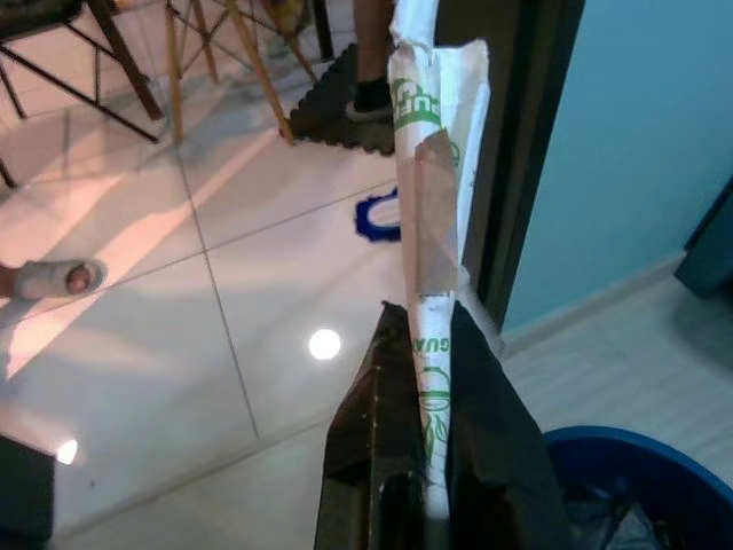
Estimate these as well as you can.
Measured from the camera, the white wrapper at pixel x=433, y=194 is 0.070 m away.
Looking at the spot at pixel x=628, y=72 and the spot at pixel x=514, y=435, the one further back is the spot at pixel x=628, y=72.
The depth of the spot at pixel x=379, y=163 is 1.202 m.
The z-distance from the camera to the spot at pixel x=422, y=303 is 0.066 m.
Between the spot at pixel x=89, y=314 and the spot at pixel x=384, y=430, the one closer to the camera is the spot at pixel x=384, y=430.
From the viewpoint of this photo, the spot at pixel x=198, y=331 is 0.939 m away.
